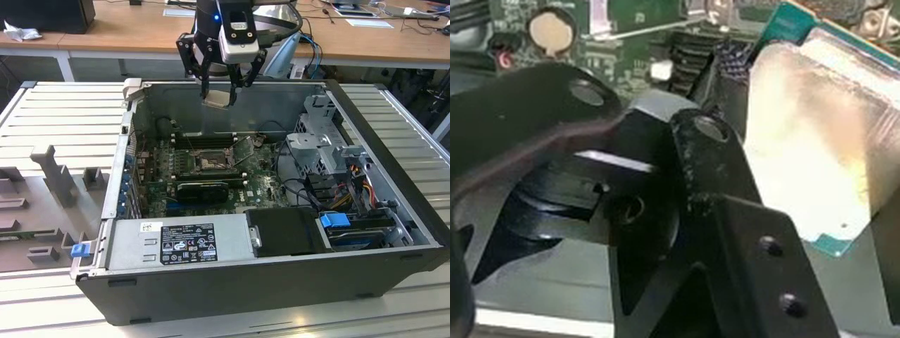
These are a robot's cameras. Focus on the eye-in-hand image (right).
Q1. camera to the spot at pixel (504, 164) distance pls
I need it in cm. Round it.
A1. 9 cm

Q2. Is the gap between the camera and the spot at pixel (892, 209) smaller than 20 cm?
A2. yes

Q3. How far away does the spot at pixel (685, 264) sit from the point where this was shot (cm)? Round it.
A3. 9 cm

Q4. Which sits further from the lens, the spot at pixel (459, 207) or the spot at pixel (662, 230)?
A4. the spot at pixel (662, 230)

